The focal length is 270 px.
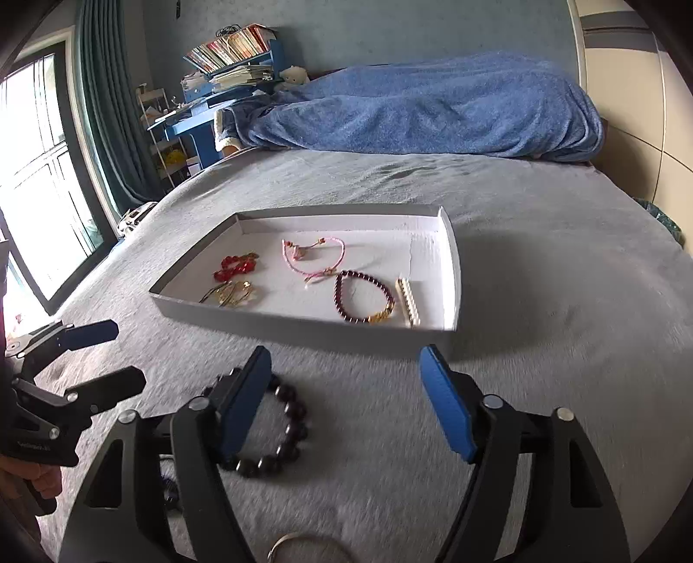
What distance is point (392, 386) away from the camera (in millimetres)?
168

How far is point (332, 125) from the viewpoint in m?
0.782

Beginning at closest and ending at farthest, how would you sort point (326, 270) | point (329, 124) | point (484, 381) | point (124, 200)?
point (484, 381), point (326, 270), point (329, 124), point (124, 200)

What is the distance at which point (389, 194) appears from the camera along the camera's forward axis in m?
0.420

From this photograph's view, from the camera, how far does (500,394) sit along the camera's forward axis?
145mm

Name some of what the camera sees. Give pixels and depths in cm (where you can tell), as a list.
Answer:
- grey tray (450,277): 20.9 cm
- blue blanket (433,113): 65.5 cm
- dark red bead bracelet (362,296)
- pearl bar (408,300): 22.3 cm

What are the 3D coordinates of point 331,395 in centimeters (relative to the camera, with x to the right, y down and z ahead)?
(-0.8, 7.5, 17.0)

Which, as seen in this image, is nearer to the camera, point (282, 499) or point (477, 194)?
point (282, 499)

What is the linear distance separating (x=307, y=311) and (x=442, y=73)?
0.996m

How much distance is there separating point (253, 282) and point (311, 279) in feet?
0.225

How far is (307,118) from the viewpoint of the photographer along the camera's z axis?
79.8 cm

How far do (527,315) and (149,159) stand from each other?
2.317 meters

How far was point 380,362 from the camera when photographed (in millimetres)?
183

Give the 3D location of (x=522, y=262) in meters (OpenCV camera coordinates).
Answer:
(0.198, -0.024, 0.245)

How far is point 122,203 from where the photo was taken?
1.358 metres

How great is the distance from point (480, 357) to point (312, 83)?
1290 mm

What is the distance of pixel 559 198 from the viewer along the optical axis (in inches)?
14.34

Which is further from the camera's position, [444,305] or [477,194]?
[477,194]
